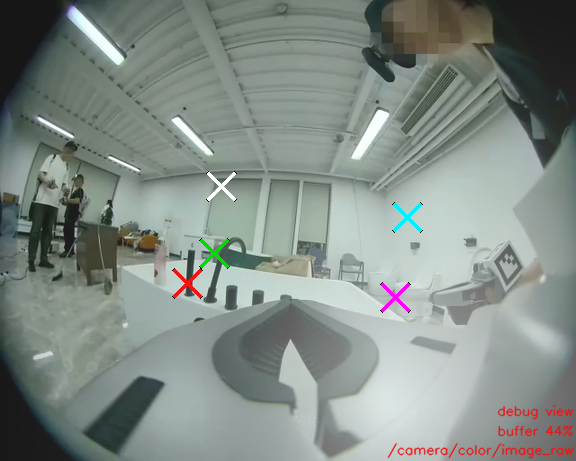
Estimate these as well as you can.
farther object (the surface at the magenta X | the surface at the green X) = the surface at the green X
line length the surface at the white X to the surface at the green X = 2.1 meters
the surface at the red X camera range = 0.5 meters
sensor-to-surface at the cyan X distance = 2.5 meters
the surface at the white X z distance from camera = 3.8 meters
